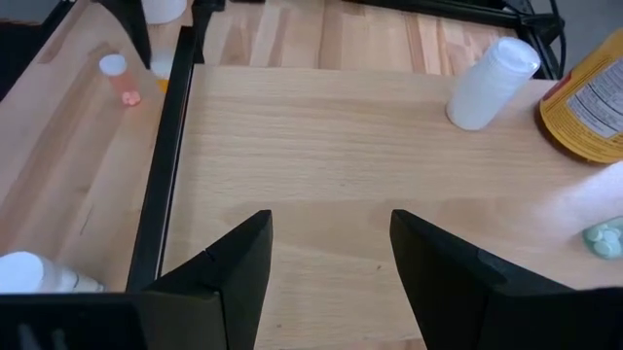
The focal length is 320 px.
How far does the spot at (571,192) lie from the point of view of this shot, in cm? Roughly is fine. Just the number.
22
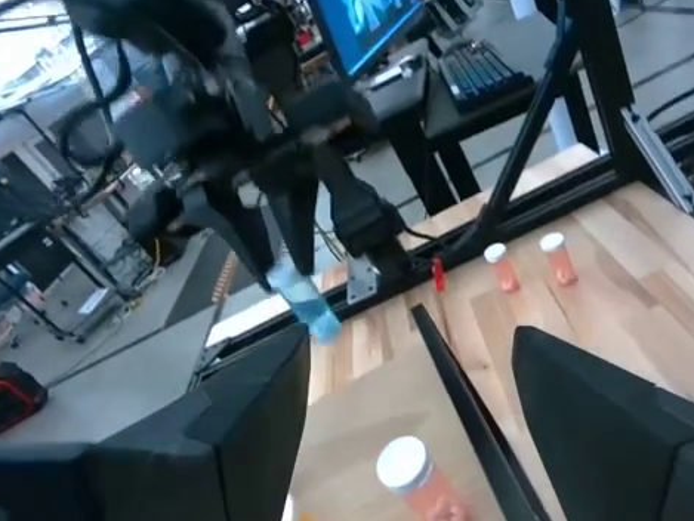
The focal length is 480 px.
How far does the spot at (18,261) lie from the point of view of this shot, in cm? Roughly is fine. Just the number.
407
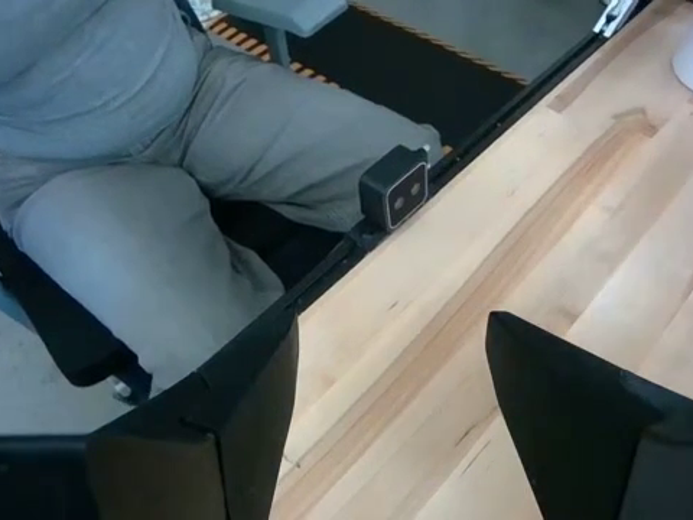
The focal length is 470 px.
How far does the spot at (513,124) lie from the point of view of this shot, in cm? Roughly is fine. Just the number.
42
